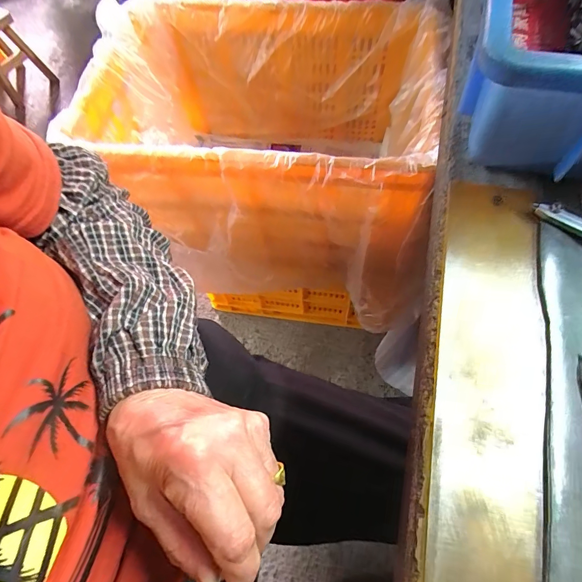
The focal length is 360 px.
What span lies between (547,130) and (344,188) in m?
0.251

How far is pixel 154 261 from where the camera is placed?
27.5cm

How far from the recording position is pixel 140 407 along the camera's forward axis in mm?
193

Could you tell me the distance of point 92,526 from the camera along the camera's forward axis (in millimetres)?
182

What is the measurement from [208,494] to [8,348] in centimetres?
11.3

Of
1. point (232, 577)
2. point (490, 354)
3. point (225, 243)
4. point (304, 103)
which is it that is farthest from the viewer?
point (304, 103)

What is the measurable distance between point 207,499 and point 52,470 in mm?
84

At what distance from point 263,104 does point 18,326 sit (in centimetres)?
66.4

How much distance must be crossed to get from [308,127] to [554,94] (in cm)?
60.2

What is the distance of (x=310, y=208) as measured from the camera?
0.500m

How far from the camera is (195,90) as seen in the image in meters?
0.746

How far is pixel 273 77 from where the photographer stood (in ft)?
2.178

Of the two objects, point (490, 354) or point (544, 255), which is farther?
point (544, 255)

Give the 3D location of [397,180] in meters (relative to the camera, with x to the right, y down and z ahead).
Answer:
(0.128, -0.130, 0.440)

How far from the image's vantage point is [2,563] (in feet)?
0.490

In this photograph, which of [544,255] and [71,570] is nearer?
[71,570]

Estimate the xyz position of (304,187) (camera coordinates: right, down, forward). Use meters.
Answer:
(0.018, -0.127, 0.461)

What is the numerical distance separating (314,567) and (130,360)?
0.677 m

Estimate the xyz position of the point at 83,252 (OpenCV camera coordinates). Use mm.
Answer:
(-138, -25, 250)

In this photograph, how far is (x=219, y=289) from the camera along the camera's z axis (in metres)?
0.628

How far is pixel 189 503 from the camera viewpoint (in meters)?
0.151

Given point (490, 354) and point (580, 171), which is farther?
point (580, 171)

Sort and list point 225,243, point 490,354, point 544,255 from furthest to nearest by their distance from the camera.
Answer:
point 225,243 → point 544,255 → point 490,354
